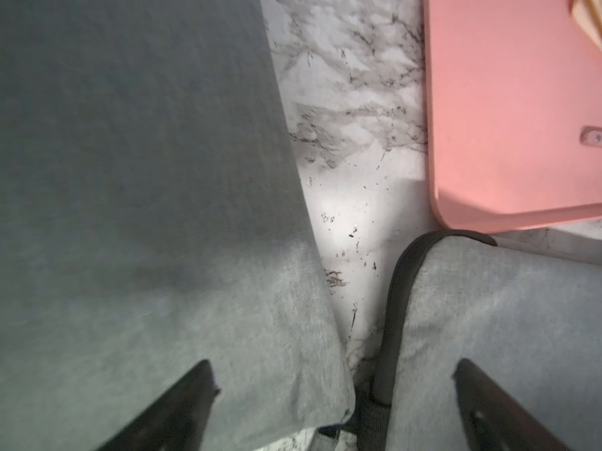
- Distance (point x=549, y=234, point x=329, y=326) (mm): 214
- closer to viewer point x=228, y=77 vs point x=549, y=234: point x=228, y=77
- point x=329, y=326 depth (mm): 163
